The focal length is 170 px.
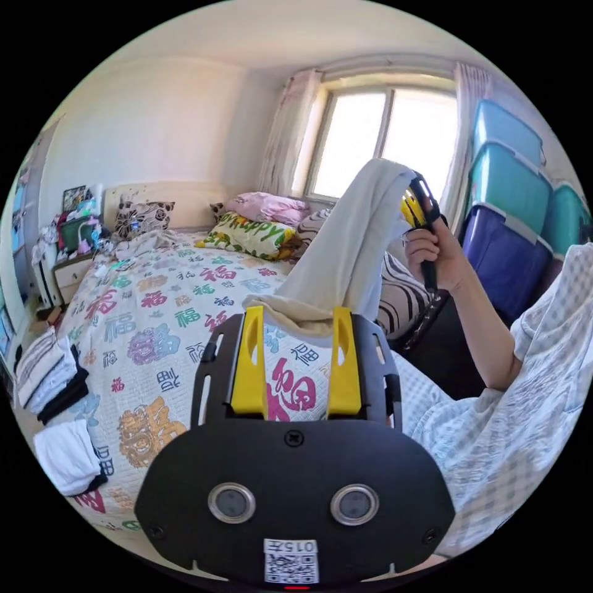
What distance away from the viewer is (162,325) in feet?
1.858

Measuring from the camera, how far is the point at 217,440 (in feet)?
0.140

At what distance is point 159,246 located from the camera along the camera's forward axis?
1261 mm

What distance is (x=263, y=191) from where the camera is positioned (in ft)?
6.609

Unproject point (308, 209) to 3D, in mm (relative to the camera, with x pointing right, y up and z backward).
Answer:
(98, 989, -1690)

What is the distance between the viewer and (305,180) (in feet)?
6.114

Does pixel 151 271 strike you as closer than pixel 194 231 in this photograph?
Yes

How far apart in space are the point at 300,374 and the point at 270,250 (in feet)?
3.510

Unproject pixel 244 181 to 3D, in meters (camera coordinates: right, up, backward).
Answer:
(-0.811, 1.770, -2.121)

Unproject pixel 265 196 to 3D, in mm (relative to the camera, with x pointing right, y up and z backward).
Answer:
(-348, 1078, -1565)

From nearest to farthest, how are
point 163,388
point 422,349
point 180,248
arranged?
point 163,388 < point 422,349 < point 180,248

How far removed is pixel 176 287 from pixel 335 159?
207.2 cm

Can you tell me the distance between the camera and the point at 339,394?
0.065 metres

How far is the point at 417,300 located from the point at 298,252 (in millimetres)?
1046

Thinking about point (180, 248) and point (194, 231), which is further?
point (194, 231)

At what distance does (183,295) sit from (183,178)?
1.932m

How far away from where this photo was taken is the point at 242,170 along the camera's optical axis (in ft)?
6.588

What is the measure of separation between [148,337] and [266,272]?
2.772 ft

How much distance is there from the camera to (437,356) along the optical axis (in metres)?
0.595

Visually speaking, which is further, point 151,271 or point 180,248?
point 180,248

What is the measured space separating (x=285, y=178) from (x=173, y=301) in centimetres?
185.3

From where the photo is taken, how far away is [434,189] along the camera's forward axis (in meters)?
1.036

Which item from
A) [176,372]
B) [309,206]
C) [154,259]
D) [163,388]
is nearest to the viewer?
[163,388]
